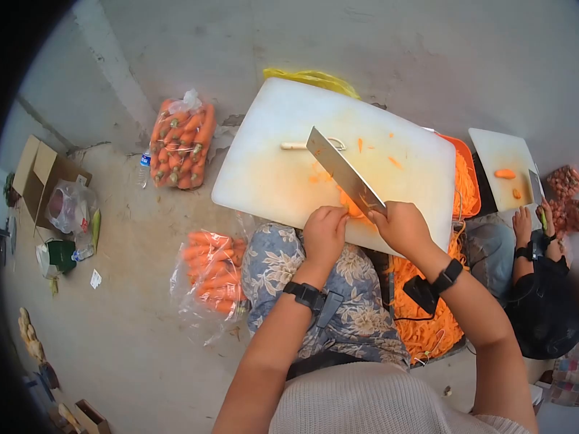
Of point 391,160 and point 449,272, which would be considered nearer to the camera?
point 449,272

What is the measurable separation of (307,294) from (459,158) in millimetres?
718

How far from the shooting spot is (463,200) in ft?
1.878

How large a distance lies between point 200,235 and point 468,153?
3.229ft

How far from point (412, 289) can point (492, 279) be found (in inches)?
20.14

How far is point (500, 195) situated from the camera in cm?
54.2

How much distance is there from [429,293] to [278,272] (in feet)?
0.849

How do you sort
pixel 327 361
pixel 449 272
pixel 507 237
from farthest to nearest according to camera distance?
1. pixel 507 237
2. pixel 327 361
3. pixel 449 272

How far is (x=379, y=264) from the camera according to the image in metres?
0.669

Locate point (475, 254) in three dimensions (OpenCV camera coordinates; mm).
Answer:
(634, 124, 561)

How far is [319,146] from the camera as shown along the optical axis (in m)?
0.377

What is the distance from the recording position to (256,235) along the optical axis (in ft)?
1.409

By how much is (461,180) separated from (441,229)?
280 millimetres

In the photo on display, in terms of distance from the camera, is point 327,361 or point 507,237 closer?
point 327,361

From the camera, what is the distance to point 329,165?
40.1 cm

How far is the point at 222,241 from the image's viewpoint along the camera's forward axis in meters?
0.666

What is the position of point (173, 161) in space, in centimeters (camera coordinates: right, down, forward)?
(-43.4, -20.6, 72.5)

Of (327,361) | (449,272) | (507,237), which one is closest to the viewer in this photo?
(449,272)

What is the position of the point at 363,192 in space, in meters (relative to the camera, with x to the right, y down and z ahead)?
(0.123, -0.043, 0.359)

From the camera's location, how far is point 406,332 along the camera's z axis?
0.544 meters

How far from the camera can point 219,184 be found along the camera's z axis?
0.454m

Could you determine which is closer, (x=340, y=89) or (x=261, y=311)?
(x=261, y=311)

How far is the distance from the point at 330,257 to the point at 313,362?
22.4 cm
